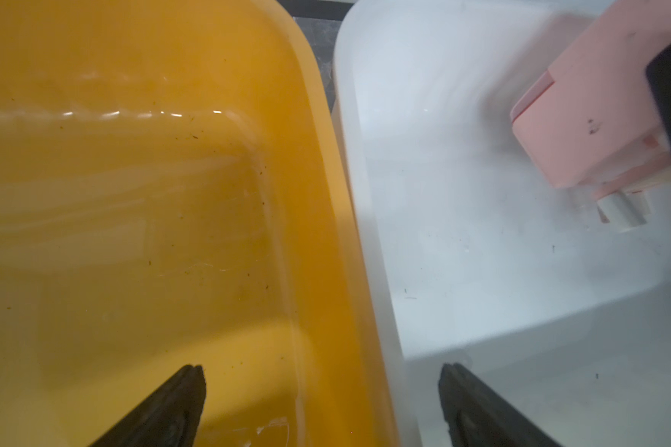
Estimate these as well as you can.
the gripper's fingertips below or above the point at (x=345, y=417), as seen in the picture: above
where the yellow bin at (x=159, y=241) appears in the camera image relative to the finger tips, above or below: above
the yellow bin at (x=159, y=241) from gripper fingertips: 4.3 inches
